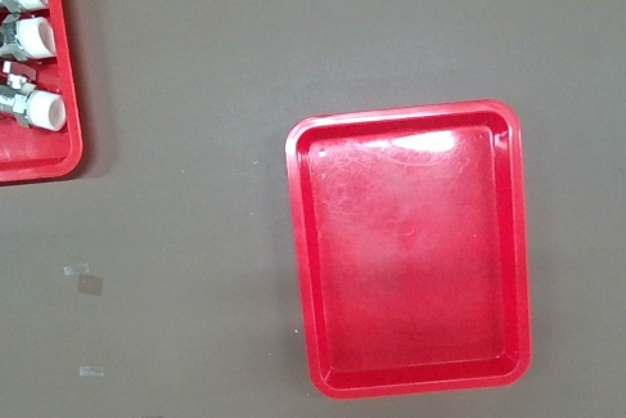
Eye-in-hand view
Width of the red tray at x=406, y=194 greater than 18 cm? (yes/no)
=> Yes
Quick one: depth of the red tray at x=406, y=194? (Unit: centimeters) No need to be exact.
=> 59 cm
